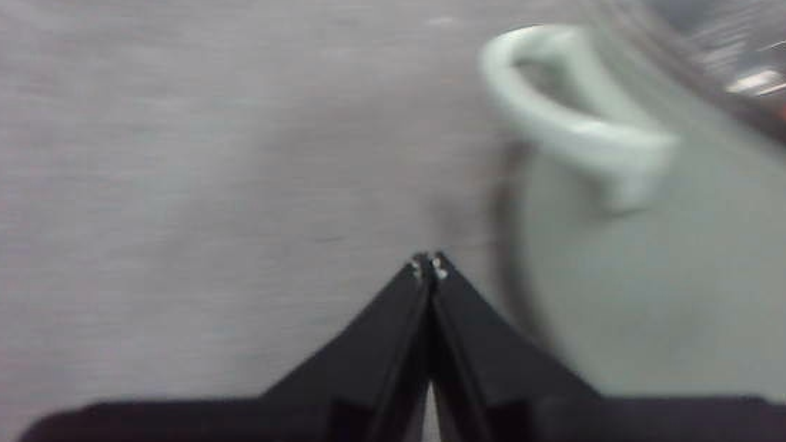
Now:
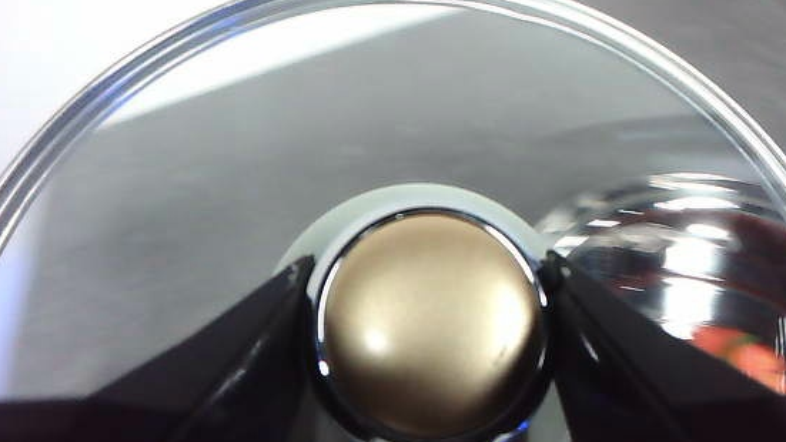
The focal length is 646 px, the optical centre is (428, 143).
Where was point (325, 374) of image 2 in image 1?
moved
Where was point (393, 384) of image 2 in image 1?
moved
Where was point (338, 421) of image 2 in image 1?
moved
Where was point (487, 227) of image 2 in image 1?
moved
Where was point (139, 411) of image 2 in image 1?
on the gripper
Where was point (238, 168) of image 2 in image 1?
out of view
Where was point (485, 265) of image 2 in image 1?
moved
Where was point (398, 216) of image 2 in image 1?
moved
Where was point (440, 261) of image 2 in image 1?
moved
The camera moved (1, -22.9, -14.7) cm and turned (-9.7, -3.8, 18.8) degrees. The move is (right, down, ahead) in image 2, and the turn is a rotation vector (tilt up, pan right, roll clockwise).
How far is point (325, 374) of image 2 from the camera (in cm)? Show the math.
Same point in image 1: it moved, so can't triangulate
Depth: about 10.8 cm
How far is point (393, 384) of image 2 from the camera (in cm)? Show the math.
Same point in image 1: it moved, so can't triangulate
Depth: about 10.3 cm
